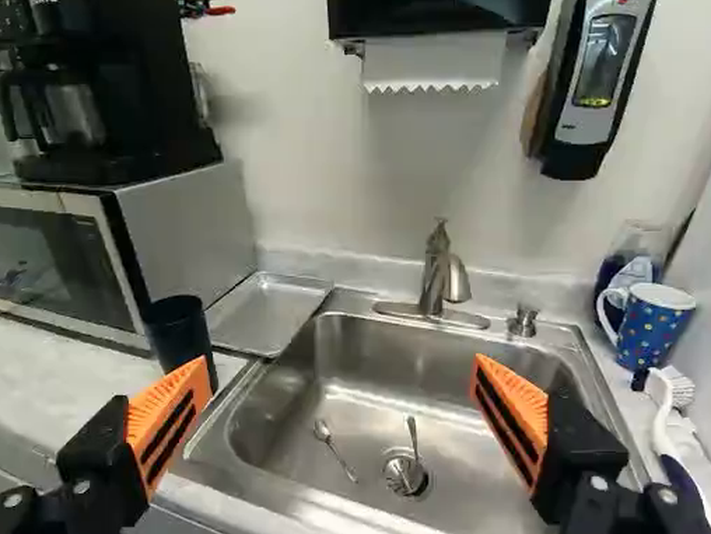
Question: How far back from the lens is the point at (x=507, y=3)?
Answer: 17.6 inches

Question: Next, the distance between the point at (x=622, y=31) and the point at (x=599, y=188).
Answer: 10.9 inches

Question: From where the camera sits, does the point at (x=322, y=129) lie nearer than the point at (x=668, y=320)?
Answer: no

Question: What's the distance to the point at (x=622, y=31) from the camera position?
Answer: 20.2 inches

Question: Given the point at (x=200, y=311) and the point at (x=599, y=188), return the one closer to the camera.
Answer: the point at (x=200, y=311)

Question: Straight-line distance, the point at (x=507, y=3) to the point at (x=322, y=129)?
Answer: 17.5 inches

Question: Camera-to-point at (x=452, y=198) range?
Answer: 30.9 inches

